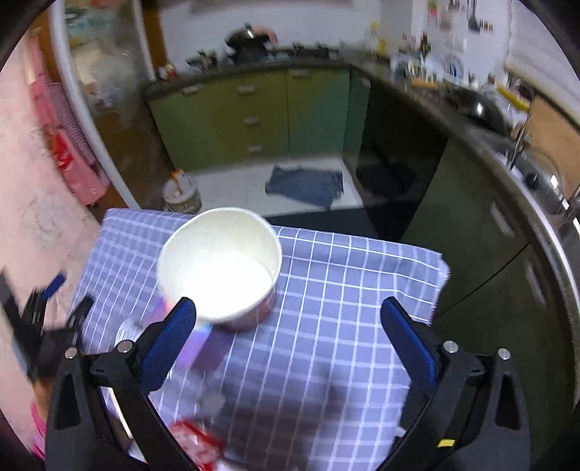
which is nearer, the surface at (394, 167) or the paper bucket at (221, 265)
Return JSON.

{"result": "paper bucket at (221, 265)"}

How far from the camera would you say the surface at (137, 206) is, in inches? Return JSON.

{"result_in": 39.0}

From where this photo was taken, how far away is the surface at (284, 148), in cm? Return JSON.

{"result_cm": 146.0}

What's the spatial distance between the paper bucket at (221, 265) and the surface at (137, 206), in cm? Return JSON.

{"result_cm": 103.7}

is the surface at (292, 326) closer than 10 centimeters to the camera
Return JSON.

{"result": false}

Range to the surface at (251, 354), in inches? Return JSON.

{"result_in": 10.0}

